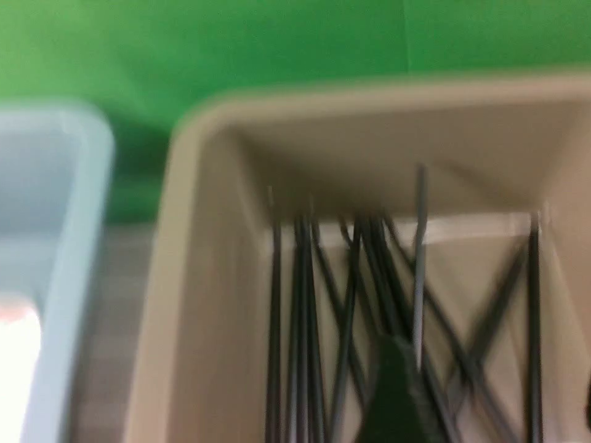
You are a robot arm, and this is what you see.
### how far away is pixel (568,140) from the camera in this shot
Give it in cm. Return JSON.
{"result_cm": 28.4}

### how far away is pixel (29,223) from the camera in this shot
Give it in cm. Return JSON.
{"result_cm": 34.2}

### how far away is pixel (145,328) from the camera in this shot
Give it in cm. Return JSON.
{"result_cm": 20.9}

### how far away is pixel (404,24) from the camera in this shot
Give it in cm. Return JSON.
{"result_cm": 25.0}

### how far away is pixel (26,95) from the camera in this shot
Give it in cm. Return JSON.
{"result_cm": 28.7}

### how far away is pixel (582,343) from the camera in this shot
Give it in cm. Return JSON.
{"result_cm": 27.3}

